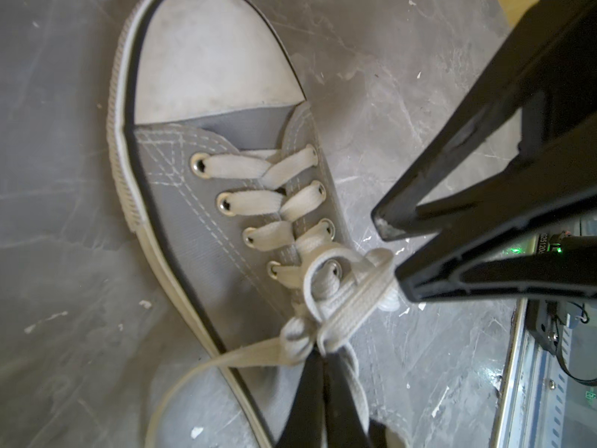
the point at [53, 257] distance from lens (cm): 10.5
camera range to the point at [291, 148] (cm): 10.3
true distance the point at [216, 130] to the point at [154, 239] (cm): 4.5
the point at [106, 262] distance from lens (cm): 11.2
